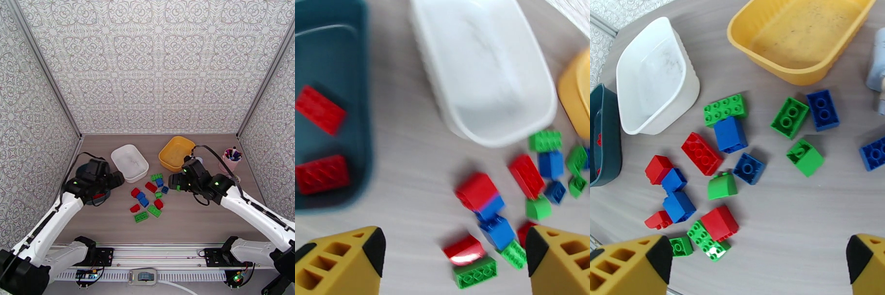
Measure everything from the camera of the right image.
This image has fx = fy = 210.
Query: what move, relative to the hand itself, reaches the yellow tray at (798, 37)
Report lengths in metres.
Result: 0.055 to the right, 0.109 up, 0.284 forward
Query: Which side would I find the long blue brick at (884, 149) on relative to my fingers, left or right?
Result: right
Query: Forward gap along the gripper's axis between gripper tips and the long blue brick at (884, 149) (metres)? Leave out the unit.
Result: 0.146
